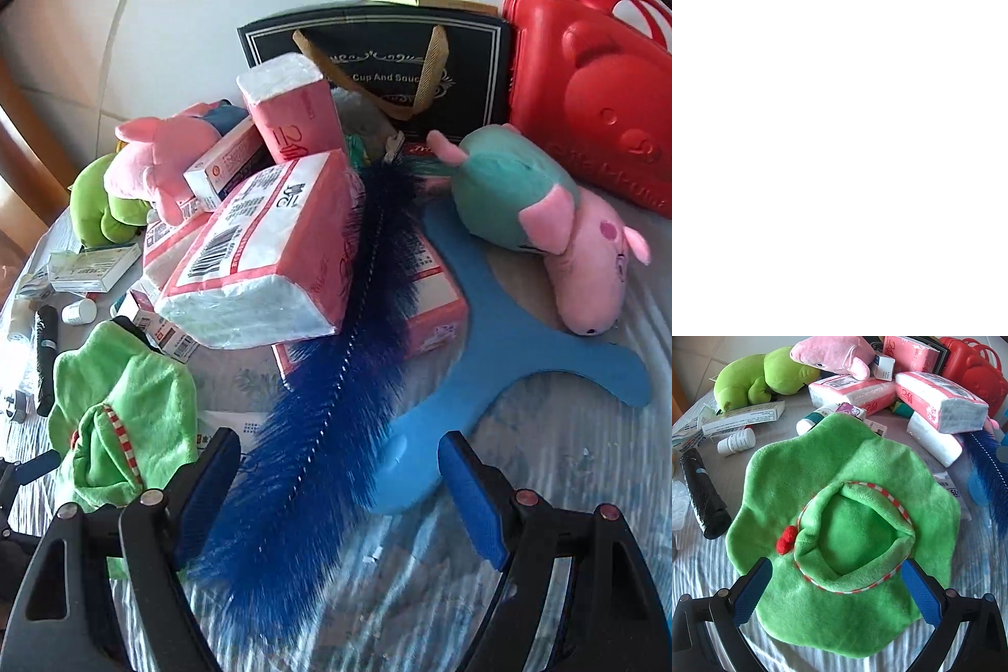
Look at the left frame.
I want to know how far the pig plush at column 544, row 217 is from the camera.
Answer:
17.9cm
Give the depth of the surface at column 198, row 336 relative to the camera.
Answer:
16.5cm
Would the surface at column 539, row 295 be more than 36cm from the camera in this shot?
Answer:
nope
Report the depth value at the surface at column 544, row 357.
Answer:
18.9cm
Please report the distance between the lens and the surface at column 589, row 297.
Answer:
17.8cm
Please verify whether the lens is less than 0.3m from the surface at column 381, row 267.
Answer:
yep
